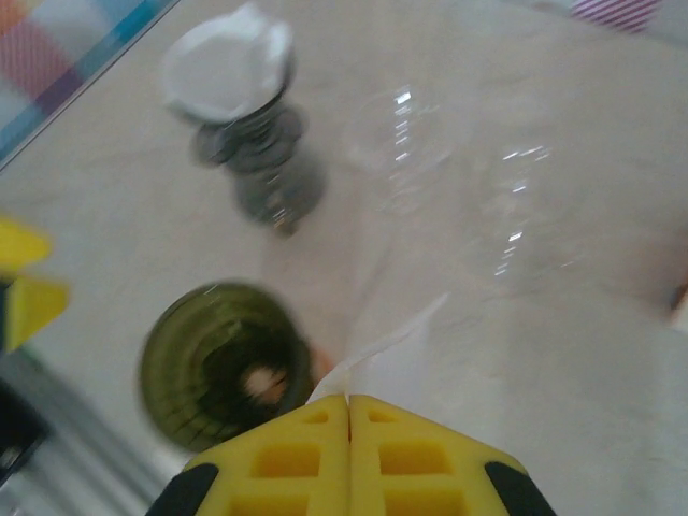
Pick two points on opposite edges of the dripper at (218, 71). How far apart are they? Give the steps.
True size ~ 11.0 cm
Opposite edges: (164, 96), (291, 39)
Size in pixels = sqrt((291 - 164)**2 + (96 - 39)**2) = 139 px
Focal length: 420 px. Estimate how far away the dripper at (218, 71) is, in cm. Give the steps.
Depth = focal length * true size / size in pixels = 420 * 11.0 / 139 = 33.2 cm
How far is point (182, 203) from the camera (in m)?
0.508
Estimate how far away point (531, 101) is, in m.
0.498
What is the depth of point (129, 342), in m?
0.446
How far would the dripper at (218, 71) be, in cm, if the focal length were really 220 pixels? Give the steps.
Depth = focal length * true size / size in pixels = 220 * 11.0 / 139 = 17.4 cm
